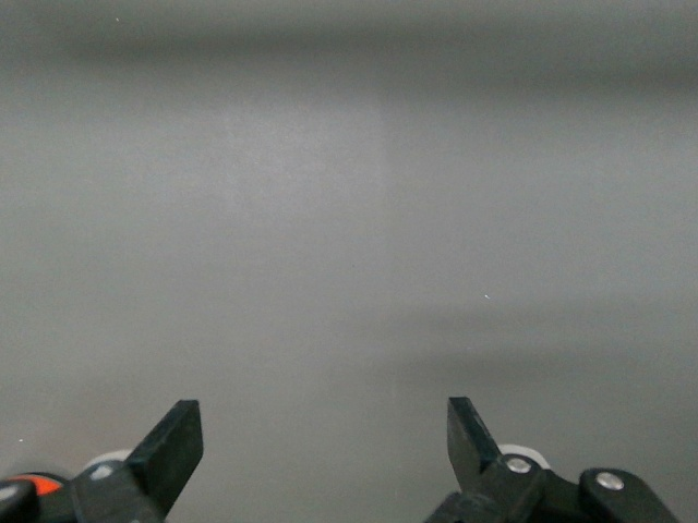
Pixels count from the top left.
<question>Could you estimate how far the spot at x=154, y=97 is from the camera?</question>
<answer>It's 0.569 meters away.</answer>
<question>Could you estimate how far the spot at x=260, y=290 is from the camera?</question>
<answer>It's 0.596 meters away.</answer>
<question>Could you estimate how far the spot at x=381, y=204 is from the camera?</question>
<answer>It's 0.578 meters away.</answer>
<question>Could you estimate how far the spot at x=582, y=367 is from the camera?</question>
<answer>It's 0.597 meters away.</answer>
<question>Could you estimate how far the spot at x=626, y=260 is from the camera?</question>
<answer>It's 0.579 meters away.</answer>
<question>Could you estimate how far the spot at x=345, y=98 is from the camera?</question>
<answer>It's 0.563 meters away.</answer>
